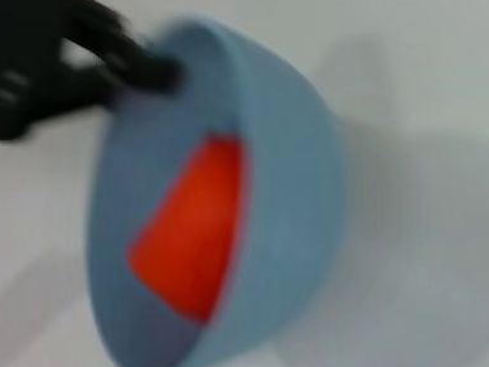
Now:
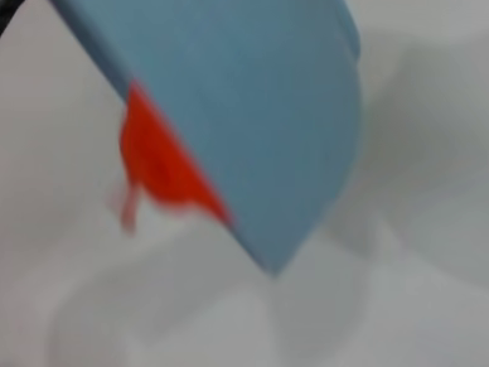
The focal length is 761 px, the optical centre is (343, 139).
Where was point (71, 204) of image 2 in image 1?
[49, 277]
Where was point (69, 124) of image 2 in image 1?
[60, 184]
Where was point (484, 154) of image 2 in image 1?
out of view
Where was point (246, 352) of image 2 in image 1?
out of view
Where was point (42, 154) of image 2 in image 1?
[25, 212]
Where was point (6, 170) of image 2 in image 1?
out of view
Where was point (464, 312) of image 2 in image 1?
out of view
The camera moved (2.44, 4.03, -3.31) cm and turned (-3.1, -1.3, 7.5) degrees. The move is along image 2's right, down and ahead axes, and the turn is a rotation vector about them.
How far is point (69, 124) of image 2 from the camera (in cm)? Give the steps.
Same point in image 1: (60, 184)
Lens distortion: small
With the camera's turn undone = (60, 184) rotated by (3.1, 1.3, -7.5) degrees = (86, 178)
Shift in y = 178 - 124 = 54 px
Pixels from centre = 178 - 139 = 39 px
Depth = (focal length * move down - pixels from centre * move ahead) / shift = (761 * 4.03 - 39 * (-3.31)) / 54 = (3066.83 - (-129.09)) / 54 = 3195.92 / 54 = 59.2 cm
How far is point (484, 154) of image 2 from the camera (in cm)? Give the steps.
Same point in image 1: out of view, so can't triangulate
Depth ≈ 37.1 cm
